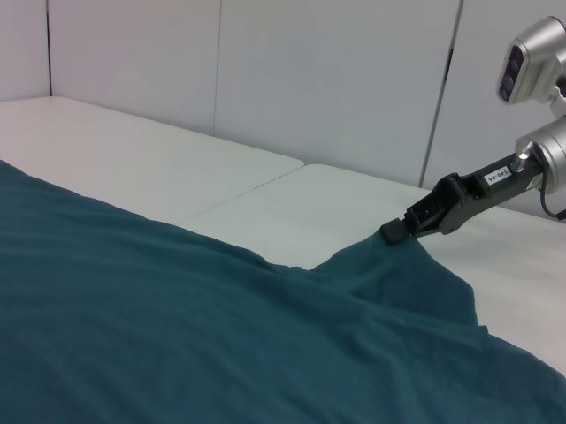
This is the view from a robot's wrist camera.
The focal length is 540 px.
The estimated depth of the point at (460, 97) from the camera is 791 millimetres.
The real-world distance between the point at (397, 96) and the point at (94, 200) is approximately 475 millimetres.
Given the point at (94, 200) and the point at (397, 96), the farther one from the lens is the point at (397, 96).
